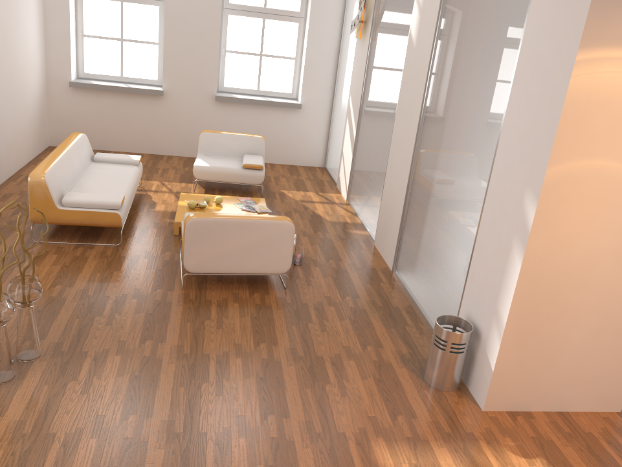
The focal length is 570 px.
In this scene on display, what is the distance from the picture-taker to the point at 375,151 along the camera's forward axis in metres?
6.60

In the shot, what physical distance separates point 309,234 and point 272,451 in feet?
11.4

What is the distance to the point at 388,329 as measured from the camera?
15.1 feet

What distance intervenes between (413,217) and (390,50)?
209 cm

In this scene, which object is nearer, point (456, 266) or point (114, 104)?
point (456, 266)

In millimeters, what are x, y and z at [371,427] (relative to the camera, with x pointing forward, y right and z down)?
(3438, 359, 1160)

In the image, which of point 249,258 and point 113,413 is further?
point 249,258

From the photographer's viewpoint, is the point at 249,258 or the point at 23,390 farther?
the point at 249,258

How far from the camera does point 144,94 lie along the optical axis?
8622mm

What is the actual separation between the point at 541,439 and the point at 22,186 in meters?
6.10

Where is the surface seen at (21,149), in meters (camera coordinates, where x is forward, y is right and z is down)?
(7.45, -3.77, -1.09)

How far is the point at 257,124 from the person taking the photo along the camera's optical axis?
355 inches

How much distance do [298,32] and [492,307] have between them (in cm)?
652

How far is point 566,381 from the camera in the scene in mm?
3735

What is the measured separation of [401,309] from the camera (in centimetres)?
495

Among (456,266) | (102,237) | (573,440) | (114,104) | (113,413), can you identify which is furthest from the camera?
(114,104)

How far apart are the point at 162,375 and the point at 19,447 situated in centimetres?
92

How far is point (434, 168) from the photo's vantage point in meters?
4.81

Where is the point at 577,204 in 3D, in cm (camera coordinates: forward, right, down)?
(327, 151, -17)

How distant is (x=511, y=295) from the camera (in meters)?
3.46

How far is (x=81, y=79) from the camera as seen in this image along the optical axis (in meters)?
8.62

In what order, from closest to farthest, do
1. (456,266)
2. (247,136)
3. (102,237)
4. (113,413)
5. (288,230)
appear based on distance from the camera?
(113,413)
(456,266)
(288,230)
(102,237)
(247,136)

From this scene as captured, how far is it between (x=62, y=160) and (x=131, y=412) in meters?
3.36
